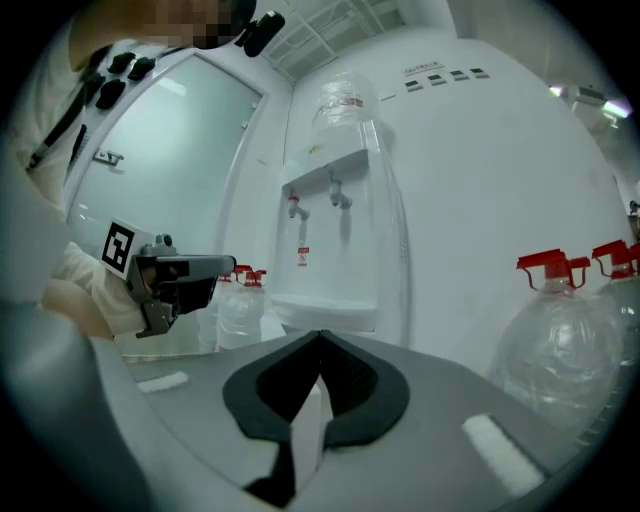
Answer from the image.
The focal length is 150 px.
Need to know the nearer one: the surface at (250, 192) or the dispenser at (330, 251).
The dispenser at (330, 251)

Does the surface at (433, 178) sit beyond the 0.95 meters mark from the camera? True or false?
False

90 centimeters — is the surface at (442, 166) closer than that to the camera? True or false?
True

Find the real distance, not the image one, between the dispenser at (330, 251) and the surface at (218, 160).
Approximately 116.1 centimeters

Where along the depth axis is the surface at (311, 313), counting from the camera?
Approximately 24.6 centimeters

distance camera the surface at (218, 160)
Approximately 86.9 centimeters

